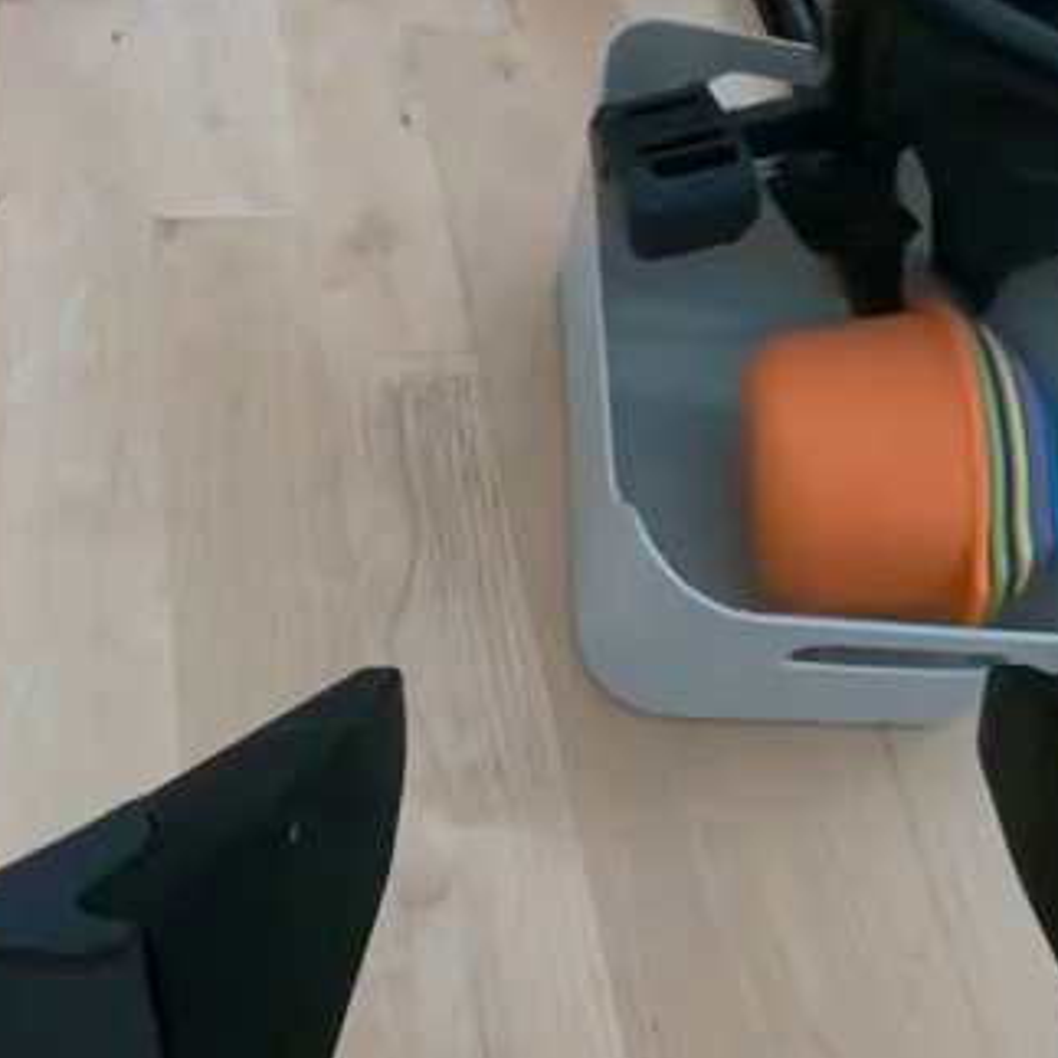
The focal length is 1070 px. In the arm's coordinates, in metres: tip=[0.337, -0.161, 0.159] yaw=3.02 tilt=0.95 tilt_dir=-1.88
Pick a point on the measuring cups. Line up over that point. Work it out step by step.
Measuring cups: at (863, 473)
Going straight down, the gripper lands at: (456, 982)
Error right in the image ~ 0.081 m
Error up in the image ~ 0.107 m
Image right, in the arm's axes = (cos(yaw), sin(yaw)) = (cos(3.02), sin(3.02)) = (-0.993, 0.121)
Image up, in the arm's axes = (-sin(yaw), cos(yaw)) = (-0.121, -0.993)
Move = error right * image right + error up * image up = 0.081 * (-0.993, 0.121) + 0.107 * (-0.121, -0.993) = (-0.093, -0.096) m
Goal = tip + move = (0.337, -0.161) + (-0.093, -0.096) = (0.244, -0.257) m
Distance to move = sqrt((-0.093)**2 + (-0.096)**2) = 0.134 m
Already lined up (within 0.02 m)? 0.134 >= 0.02, so no
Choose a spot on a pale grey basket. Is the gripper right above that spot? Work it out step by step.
Pale grey basket: at (846, 669)
Going straight down, the gripper lands at: (456, 982)
Error right in the image ~ 0.085 m
Error up in the image ~ 0.067 m
Image right, in the arm's axes = (cos(yaw), sin(yaw)) = (cos(3.02), sin(3.02)) = (-0.993, 0.121)
Image up, in the arm's axes = (-sin(yaw), cos(yaw)) = (-0.121, -0.993)
Move = error right * image right + error up * image up = 0.085 * (-0.993, 0.121) + 0.067 * (-0.121, -0.993) = (-0.093, -0.056) m
Goal = tip + move = (0.337, -0.161) + (-0.093, -0.056) = (0.244, -0.217) m
Distance to move = sqrt((-0.093)**2 + (-0.056)**2) = 0.109 m
Lined up (within 0.02 m)? 0.109 >= 0.02, so no
